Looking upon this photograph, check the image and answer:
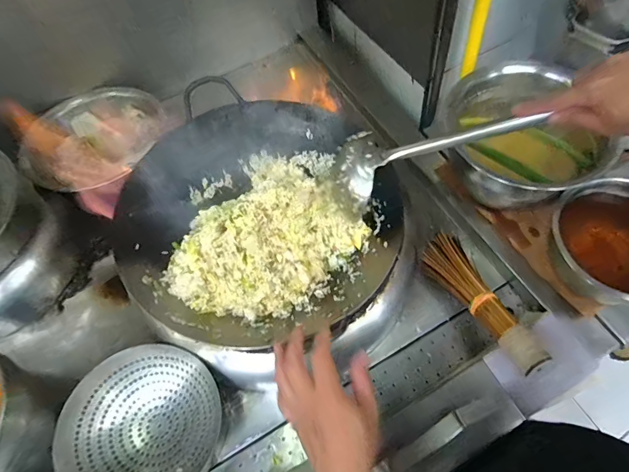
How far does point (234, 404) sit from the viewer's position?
2.146 feet

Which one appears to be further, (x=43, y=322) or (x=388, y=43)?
(x=388, y=43)

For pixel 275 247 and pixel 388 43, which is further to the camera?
pixel 388 43

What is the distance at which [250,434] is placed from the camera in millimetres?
632

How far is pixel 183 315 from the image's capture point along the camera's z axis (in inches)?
22.27

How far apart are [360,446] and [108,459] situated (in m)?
0.477

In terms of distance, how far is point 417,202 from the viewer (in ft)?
2.659

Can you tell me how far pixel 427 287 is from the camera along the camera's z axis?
0.690 meters

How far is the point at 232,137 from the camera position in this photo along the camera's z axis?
0.743m

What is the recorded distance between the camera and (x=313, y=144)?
28.98 inches

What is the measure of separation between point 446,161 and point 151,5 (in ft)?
2.792

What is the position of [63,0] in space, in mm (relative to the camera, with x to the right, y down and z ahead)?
(-553, -520, 945)

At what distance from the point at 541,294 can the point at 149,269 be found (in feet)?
2.183

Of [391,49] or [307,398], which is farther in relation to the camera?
[391,49]

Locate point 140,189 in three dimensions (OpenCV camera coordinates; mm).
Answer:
(-286, -74, 667)

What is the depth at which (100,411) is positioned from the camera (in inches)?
24.76

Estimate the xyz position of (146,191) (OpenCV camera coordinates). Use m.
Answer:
(-0.279, -0.072, 0.674)

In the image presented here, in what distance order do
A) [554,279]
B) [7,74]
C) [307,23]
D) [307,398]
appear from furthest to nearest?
[307,23] > [7,74] > [554,279] > [307,398]

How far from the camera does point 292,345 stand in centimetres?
41.5

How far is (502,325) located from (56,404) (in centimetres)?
70.8

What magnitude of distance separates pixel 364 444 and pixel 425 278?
1.334ft

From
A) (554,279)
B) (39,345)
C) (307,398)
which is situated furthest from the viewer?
(39,345)

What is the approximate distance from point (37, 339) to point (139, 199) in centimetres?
39.3
